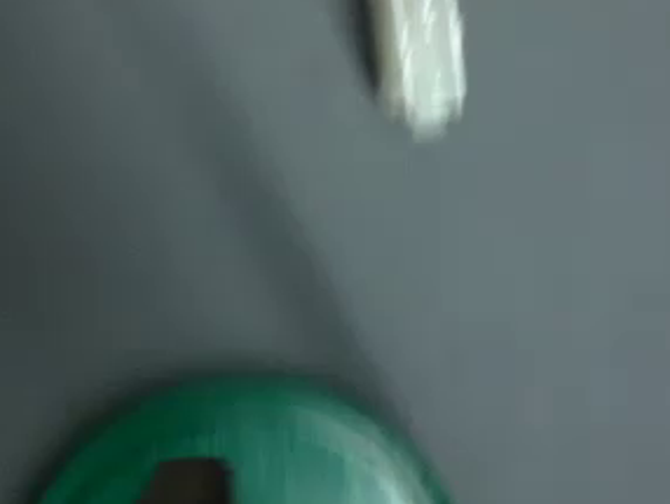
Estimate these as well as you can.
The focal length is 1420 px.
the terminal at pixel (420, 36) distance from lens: 9.8 inches
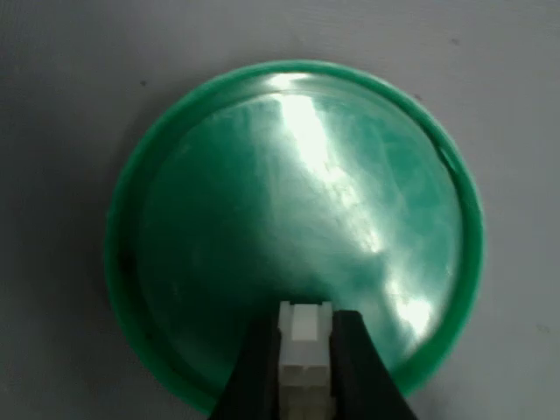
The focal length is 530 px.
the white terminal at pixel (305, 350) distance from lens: 3.9 inches
